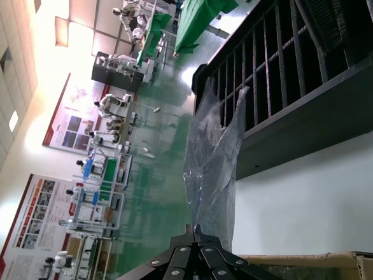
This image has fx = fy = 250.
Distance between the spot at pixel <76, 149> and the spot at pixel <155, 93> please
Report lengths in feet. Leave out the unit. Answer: 11.0
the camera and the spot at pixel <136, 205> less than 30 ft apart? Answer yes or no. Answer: Yes.
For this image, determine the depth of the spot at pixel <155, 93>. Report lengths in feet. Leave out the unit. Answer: 21.3
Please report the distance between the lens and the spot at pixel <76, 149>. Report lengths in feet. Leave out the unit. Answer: 25.7
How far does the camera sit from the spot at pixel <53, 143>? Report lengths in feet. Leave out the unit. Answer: 24.9
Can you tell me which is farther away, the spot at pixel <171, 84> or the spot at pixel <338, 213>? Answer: spot at pixel <171, 84>
